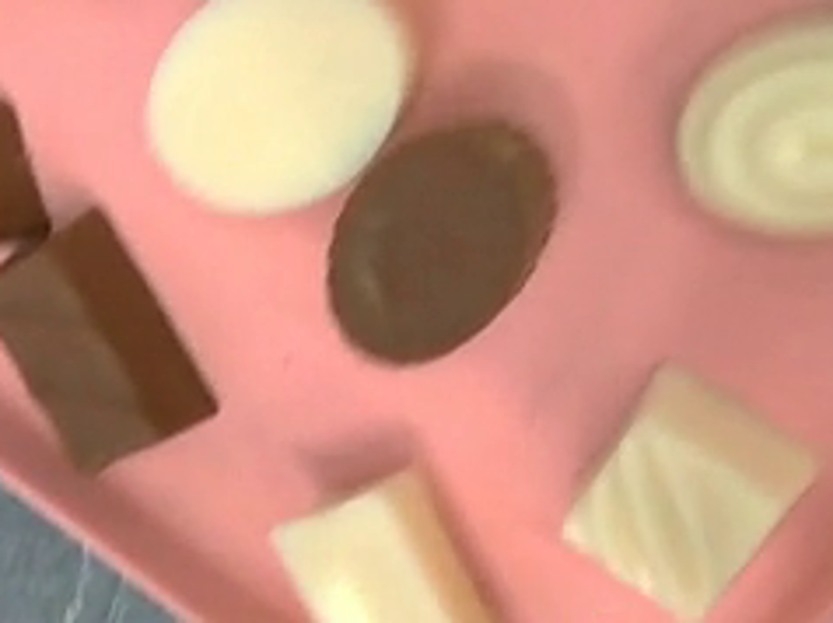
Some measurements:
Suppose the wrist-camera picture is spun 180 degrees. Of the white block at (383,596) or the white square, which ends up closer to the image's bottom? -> the white square
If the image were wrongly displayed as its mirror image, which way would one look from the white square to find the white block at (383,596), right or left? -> right
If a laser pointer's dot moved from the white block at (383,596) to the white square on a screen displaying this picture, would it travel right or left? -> right
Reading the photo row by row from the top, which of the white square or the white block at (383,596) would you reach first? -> the white square
